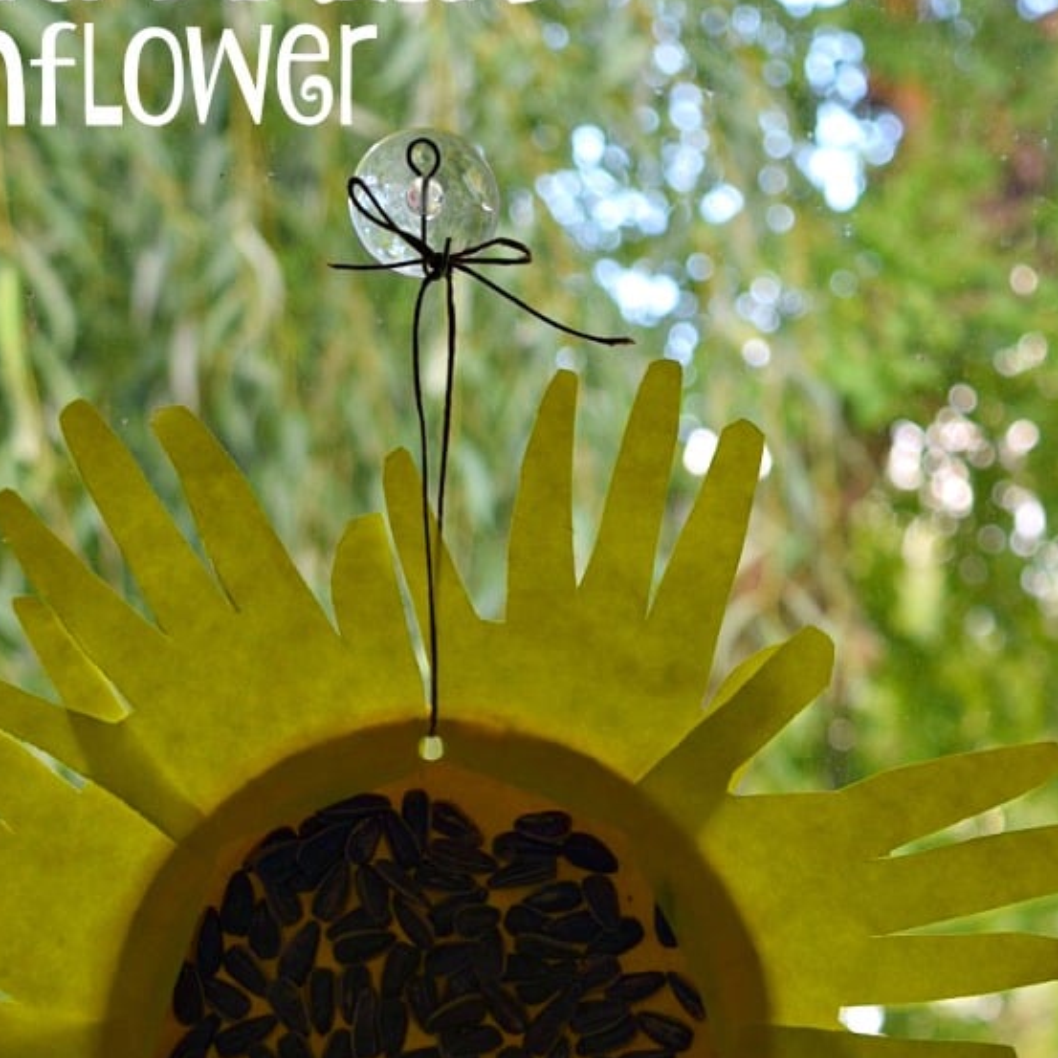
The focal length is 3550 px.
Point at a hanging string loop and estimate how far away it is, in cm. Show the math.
Pixel: (437, 274)
Opposite edges: (423, 132), (440, 752)
Size in the image = sqrt((440 - 423)**2 + (752 - 132)**2) = 620 px
Actual size ~ 14.6 cm
Distance = focal length * actual size / size in the image = 3550 * 14.6 / 620 = 83.6 cm
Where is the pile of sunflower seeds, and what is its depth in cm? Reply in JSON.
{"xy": [433, 1057], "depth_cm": 76.3}
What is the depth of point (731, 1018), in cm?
74.4
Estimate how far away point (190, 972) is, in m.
0.747
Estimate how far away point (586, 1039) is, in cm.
75.7
